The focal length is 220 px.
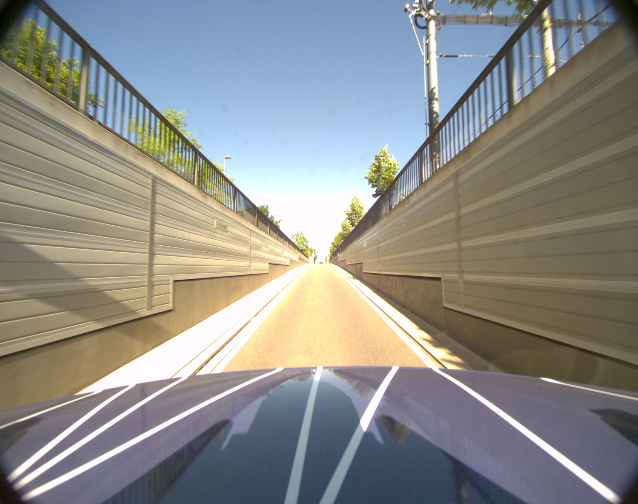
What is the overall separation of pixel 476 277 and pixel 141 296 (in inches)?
191

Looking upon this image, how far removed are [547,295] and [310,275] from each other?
1462cm

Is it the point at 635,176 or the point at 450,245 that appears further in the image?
the point at 450,245

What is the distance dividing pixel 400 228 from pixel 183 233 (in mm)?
5111

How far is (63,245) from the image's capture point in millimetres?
2390

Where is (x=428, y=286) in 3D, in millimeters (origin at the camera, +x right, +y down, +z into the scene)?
(2143, 627, 4452)

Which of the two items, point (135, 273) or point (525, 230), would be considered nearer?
point (525, 230)

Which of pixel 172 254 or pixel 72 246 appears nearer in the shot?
pixel 72 246

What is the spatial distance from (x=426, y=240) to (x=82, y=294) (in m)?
5.25

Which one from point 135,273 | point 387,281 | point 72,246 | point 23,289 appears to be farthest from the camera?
point 387,281

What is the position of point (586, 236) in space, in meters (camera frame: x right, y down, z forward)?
(2.12, -0.15, 1.78)

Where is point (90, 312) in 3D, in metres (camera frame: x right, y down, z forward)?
(-2.72, 0.69, 2.66)

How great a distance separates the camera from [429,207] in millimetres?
4351

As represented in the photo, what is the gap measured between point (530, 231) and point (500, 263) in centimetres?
53

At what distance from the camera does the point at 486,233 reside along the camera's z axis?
2859 millimetres

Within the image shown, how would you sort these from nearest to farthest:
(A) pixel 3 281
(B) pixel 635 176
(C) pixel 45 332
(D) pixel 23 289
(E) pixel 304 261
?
1. (B) pixel 635 176
2. (A) pixel 3 281
3. (D) pixel 23 289
4. (C) pixel 45 332
5. (E) pixel 304 261

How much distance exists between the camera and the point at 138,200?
338cm

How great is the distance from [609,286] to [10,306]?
192 inches

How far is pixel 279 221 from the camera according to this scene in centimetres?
6213

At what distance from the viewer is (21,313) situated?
204cm

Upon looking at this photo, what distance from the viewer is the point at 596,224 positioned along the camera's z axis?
1.71 meters

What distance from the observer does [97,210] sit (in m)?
2.77

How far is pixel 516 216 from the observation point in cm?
240
